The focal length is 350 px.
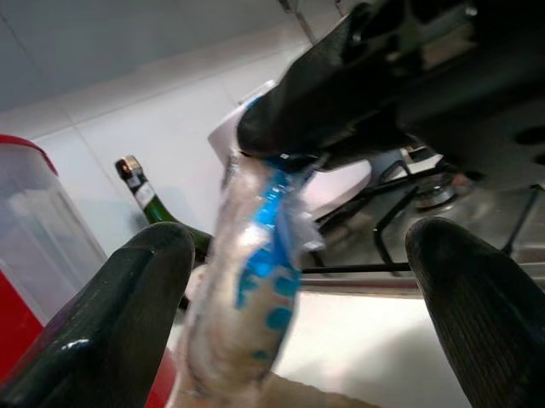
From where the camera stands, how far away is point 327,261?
1.300 ft

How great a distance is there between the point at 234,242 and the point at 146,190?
0.397m

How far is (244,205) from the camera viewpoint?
11.7cm

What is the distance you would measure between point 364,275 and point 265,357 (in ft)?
0.738

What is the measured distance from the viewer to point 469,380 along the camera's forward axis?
71mm

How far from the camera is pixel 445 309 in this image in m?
0.079

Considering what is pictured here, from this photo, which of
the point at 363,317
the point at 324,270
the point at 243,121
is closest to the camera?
the point at 243,121

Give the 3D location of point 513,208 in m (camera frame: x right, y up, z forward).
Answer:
(0.191, -0.002, 0.276)

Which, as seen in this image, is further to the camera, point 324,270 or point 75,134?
point 75,134

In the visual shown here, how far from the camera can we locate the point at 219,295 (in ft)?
0.350

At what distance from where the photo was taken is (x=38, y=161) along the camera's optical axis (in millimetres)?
333

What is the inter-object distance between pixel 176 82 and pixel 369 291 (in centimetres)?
51.5

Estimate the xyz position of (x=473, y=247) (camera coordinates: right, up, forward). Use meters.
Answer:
(0.043, -0.009, 0.074)

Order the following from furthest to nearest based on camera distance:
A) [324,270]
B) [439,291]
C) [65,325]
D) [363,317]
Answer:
[324,270] > [363,317] > [439,291] > [65,325]

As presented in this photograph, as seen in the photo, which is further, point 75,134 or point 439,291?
point 75,134

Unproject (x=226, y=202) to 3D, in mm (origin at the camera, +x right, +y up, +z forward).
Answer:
(-17, 1, 126)

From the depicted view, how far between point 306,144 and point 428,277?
46 millimetres

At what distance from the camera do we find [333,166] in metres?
0.106

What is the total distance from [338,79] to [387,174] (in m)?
0.484

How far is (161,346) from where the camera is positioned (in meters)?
0.079

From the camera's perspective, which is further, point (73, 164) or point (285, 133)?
point (73, 164)

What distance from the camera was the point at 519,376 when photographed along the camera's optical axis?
58 mm

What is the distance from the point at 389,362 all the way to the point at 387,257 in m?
0.117
